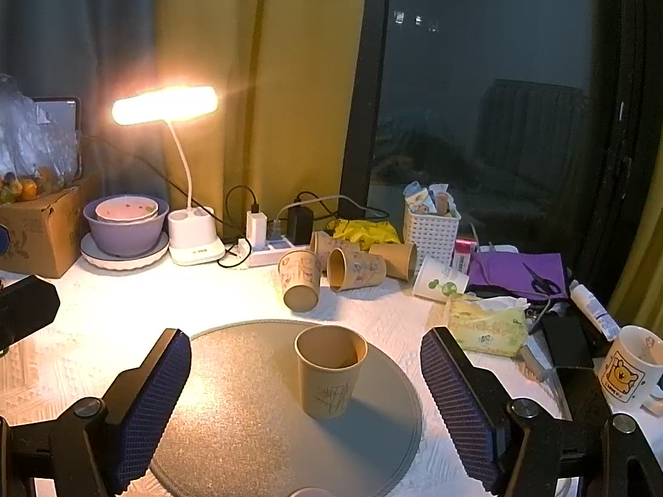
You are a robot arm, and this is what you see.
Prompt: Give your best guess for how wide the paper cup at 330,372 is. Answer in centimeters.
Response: 5.9 cm

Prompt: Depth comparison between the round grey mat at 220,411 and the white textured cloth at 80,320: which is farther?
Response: the white textured cloth

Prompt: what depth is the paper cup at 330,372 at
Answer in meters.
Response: 0.327 m

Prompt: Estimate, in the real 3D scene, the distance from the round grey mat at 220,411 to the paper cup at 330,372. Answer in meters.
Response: 0.134 m

